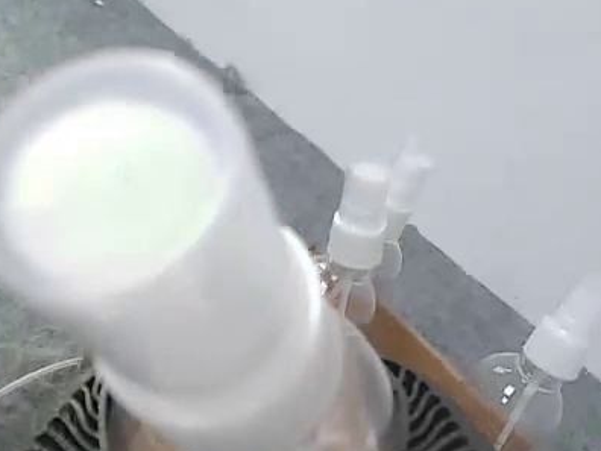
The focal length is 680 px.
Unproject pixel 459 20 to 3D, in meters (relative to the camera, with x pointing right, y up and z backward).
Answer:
(0.126, 0.163, -0.550)

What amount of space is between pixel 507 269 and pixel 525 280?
17mm

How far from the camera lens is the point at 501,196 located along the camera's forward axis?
0.577 meters

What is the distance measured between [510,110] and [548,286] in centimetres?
14.9

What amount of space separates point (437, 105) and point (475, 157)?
0.055 m

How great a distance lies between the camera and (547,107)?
53.1 cm

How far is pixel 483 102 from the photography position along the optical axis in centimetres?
56.0

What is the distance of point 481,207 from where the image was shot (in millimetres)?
592

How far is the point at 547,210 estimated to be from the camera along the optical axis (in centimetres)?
55.8

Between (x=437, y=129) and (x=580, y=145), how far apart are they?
119 millimetres

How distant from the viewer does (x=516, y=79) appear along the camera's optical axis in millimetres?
538

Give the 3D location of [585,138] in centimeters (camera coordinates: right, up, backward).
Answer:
(21.4, 6.5, -52.2)

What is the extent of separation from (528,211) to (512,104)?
0.089m

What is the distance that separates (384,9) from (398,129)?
10.4 centimetres

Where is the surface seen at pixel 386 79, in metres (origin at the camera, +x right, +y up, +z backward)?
(0.076, 0.129, -0.610)

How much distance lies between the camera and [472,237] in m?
0.598

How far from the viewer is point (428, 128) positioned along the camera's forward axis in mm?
600

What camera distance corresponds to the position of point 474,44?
0.549 meters
